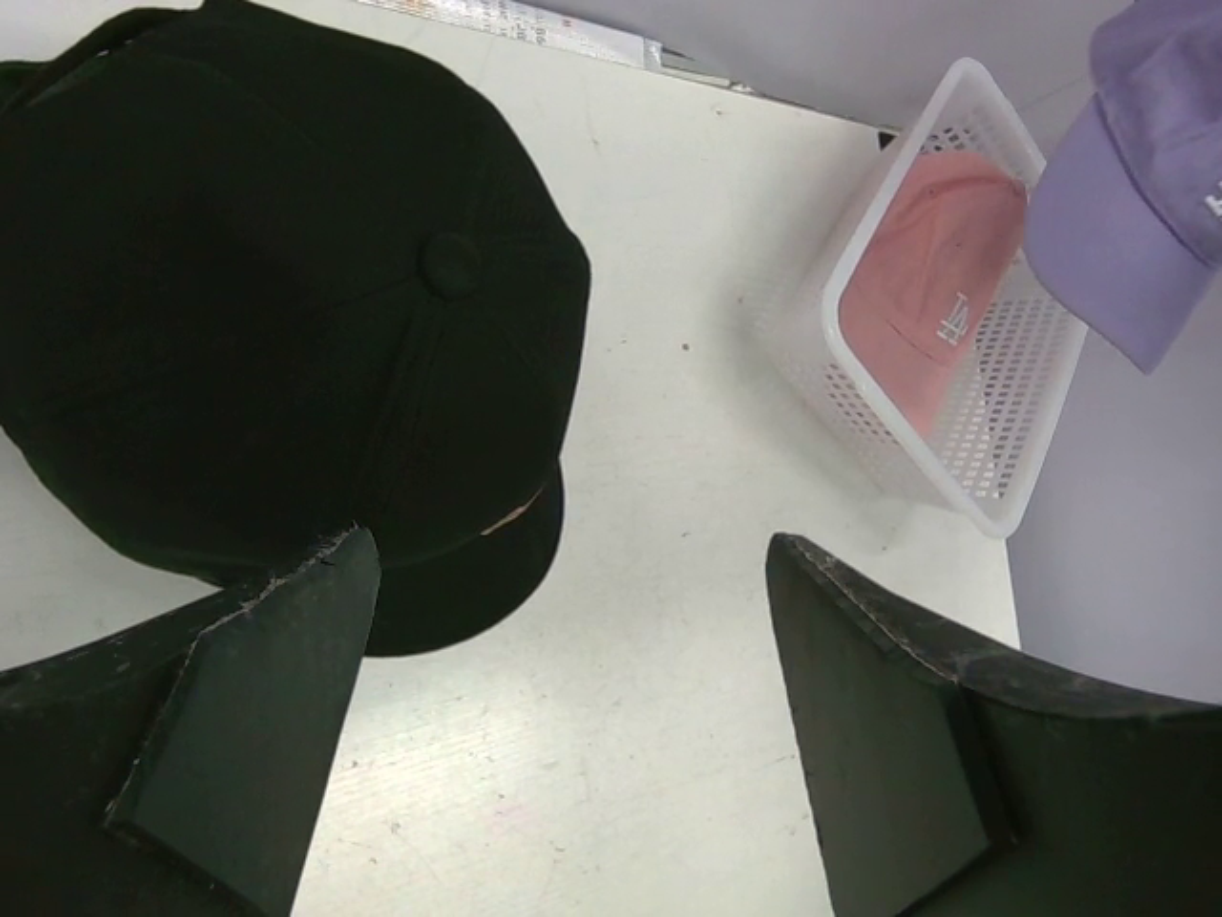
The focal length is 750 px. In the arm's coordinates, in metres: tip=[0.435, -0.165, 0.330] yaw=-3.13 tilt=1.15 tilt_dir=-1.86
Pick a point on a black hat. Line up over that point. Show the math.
Black hat: pixel (294, 272)
Where the gripper would land: (417, 566)
Offset right in the picture ≈ -0.047 m
Offset up in the picture ≈ 0.067 m
Picture right, in the arm's axes = (cos(yaw), sin(yaw)) = (cos(-3.13), sin(-3.13)) = (-1.000, -0.012)
Picture up, in the arm's axes = (-sin(yaw), cos(yaw)) = (0.012, -1.000)
Move = offset right · picture right + offset up · picture up = -0.047 · (-1.000, -0.012) + 0.067 · (0.012, -1.000) = (0.048, -0.066) m
New position = tip + move = (0.435, -0.165) + (0.048, -0.066) = (0.483, -0.231) m
Distance to move = √(0.048² + (-0.066)²) = 0.082 m
Lined up to begin with (within 0.02 m)? 0.082 ≥ 0.02, so no
